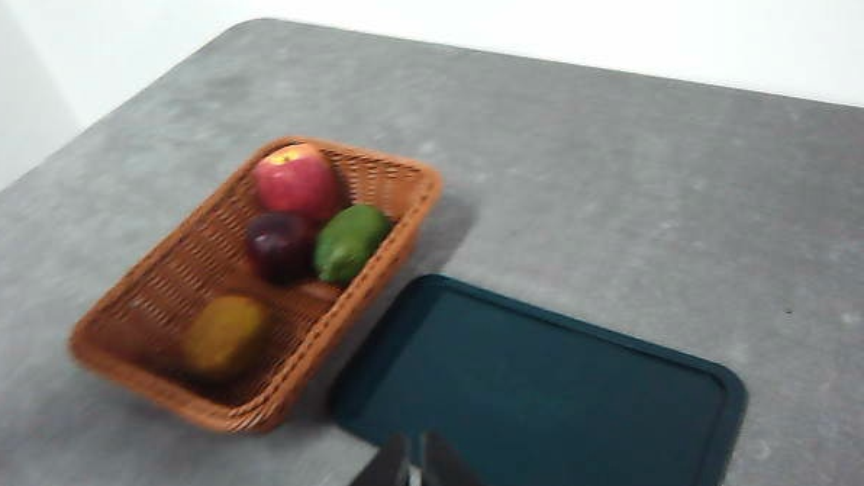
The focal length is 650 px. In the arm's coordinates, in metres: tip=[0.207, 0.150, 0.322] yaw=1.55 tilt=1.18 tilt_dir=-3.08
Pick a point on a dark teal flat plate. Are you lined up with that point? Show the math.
Dark teal flat plate: pixel (545, 415)
Spot straight below the gripper: below the image
Offset right in the image ≈ 0.040 m
Offset up in the image ≈ 0.204 m
Image right, in the arm's axes = (cos(yaw), sin(yaw)) = (cos(1.55), sin(1.55)) = (0.021, 1.000)
Image up, in the arm's axes = (-sin(yaw), cos(yaw)) = (-1.000, 0.021)
Move = offset right × image right + offset up × image up = 0.040 × (0.021, 1.000) + 0.204 × (-1.000, 0.021) = (-0.203, 0.044) m
New position = tip + move = (0.207, 0.150) + (-0.203, 0.044) = (0.004, 0.194) m
Distance to move = √((-0.203)² + 0.044²) = 0.208 m
Lined up (within 0.02 m)? 0.208 ≥ 0.02, so no
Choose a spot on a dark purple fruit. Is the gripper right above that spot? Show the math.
Dark purple fruit: pixel (281, 241)
Spot straight below the gripper: below the image
Offset right in the image ≈ -0.149 m
Offset up in the image ≈ 0.346 m
Image right, in the arm's axes = (cos(yaw), sin(yaw)) = (cos(1.55), sin(1.55)) = (0.021, 1.000)
Image up, in the arm's axes = (-sin(yaw), cos(yaw)) = (-1.000, 0.021)
Move = offset right × image right + offset up × image up = -0.149 × (0.021, 1.000) + 0.346 × (-1.000, 0.021) = (-0.349, -0.142) m
New position = tip + move = (0.207, 0.150) + (-0.349, -0.142) = (-0.142, 0.008) m
Distance to move = √((-0.349)² + (-0.142)²) = 0.377 m
Lined up (within 0.02 m)? 0.377 ≥ 0.02, so no
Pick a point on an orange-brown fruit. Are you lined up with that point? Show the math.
Orange-brown fruit: pixel (223, 331)
Spot straight below the gripper: below the image
Offset right in the image ≈ -0.183 m
Offset up in the image ≈ 0.260 m
Image right, in the arm's axes = (cos(yaw), sin(yaw)) = (cos(1.55), sin(1.55)) = (0.021, 1.000)
Image up, in the arm's axes = (-sin(yaw), cos(yaw)) = (-1.000, 0.021)
Move = offset right × image right + offset up × image up = -0.183 × (0.021, 1.000) + 0.260 × (-1.000, 0.021) = (-0.264, -0.178) m
New position = tip + move = (0.207, 0.150) + (-0.264, -0.178) = (-0.057, -0.028) m
Distance to move = √((-0.264)² + (-0.178)²) = 0.318 m
Lined up (within 0.02 m)? 0.318 ≥ 0.02, so no
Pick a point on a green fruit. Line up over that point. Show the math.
Green fruit: pixel (352, 238)
Spot straight below the gripper: below the image
Offset right in the image ≈ -0.090 m
Offset up in the image ≈ 0.342 m
Image right, in the arm's axes = (cos(yaw), sin(yaw)) = (cos(1.55), sin(1.55)) = (0.021, 1.000)
Image up, in the arm's axes = (-sin(yaw), cos(yaw)) = (-1.000, 0.021)
Move = offset right × image right + offset up × image up = -0.090 × (0.021, 1.000) + 0.342 × (-1.000, 0.021) = (-0.344, -0.083) m
New position = tip + move = (0.207, 0.150) + (-0.344, -0.083) = (-0.137, 0.067) m
Distance to move = √((-0.344)² + (-0.083)²) = 0.354 m
Lined up already (within 0.02 m)? 0.354 ≥ 0.02, so no
